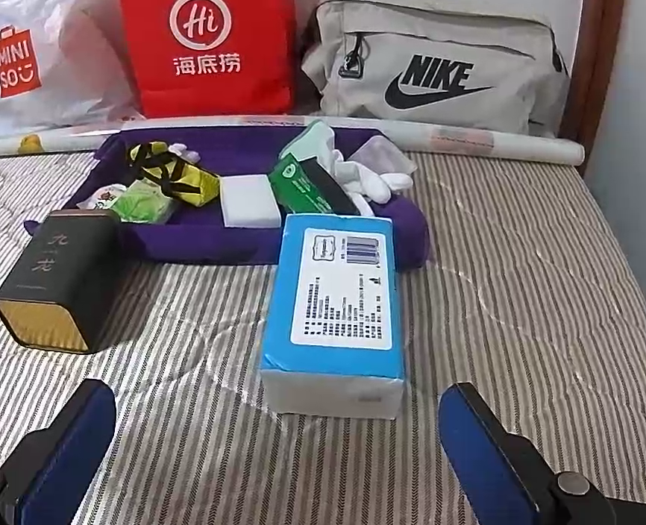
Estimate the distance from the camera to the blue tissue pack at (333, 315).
About 0.303 m
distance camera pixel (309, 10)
About 0.636 m
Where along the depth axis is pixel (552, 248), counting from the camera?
About 0.454 m
